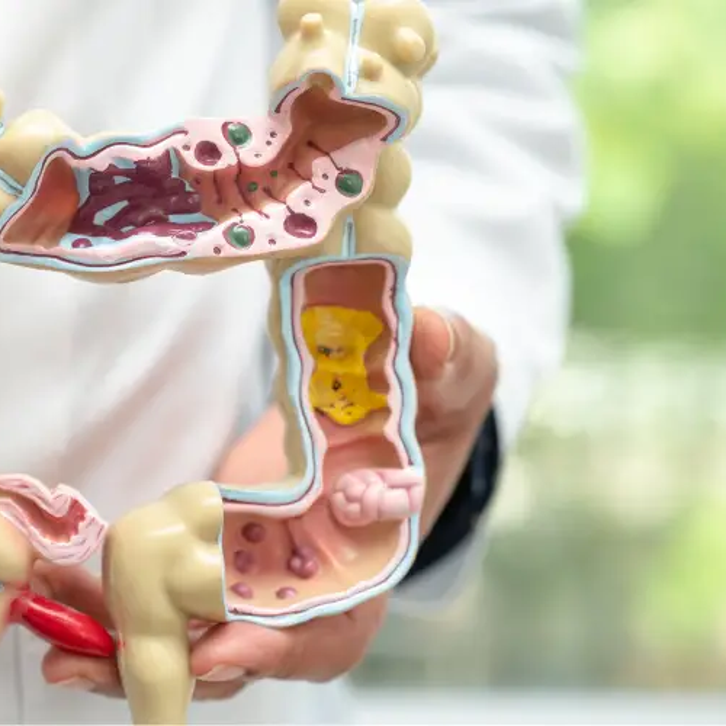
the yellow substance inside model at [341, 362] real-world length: 3.4 cm.
